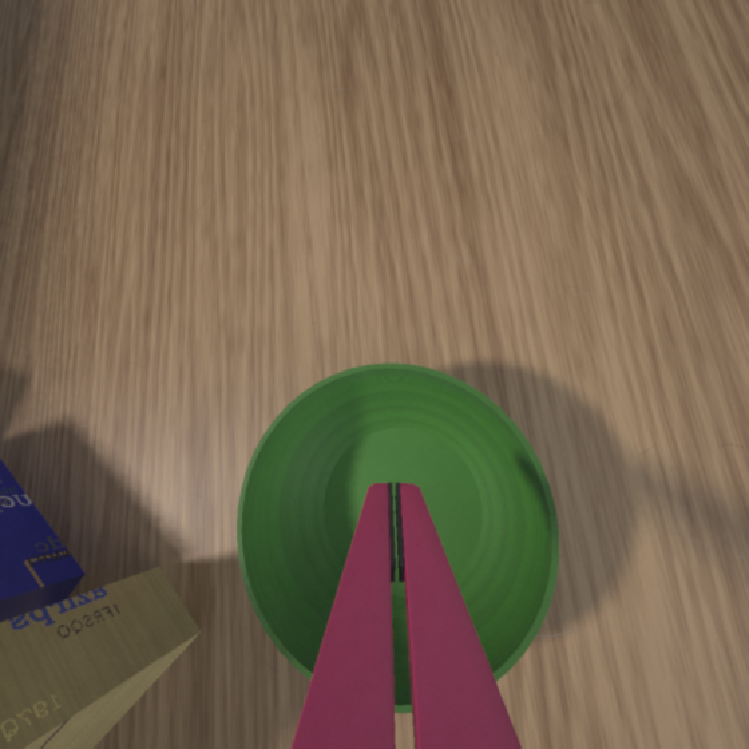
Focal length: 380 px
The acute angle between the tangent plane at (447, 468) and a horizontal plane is 0°.
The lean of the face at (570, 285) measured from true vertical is 90°.
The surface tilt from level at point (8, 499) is 90°.
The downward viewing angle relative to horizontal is 72°.
